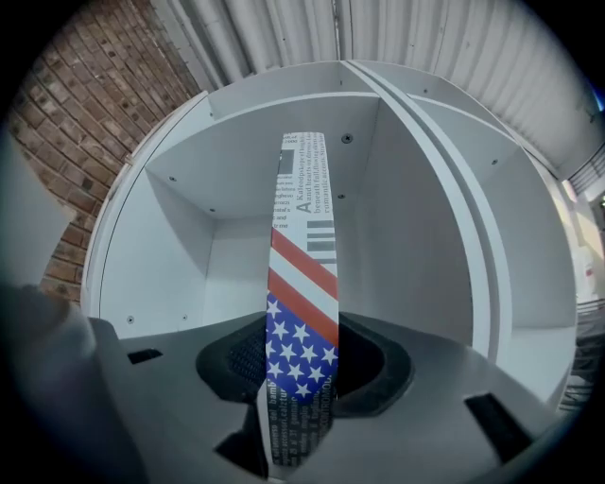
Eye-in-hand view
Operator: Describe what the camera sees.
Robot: A fisheye view shows a long, narrow object with printed text, red and white stripes and white stars on blue, held upright at the gripper. Behind it is an open white cabinet or shelf unit with dividers. A brick surface is on the left and pale ridged panels are along the top.
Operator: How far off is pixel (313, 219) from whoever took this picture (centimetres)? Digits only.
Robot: 8.7
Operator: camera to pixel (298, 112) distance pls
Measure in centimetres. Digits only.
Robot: 12.0
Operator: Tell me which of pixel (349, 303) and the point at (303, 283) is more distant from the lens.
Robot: pixel (349, 303)
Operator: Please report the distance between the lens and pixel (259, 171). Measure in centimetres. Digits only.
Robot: 20.4
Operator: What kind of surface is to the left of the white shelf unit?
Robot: A brick surface
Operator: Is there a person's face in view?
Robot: No, there isn't.
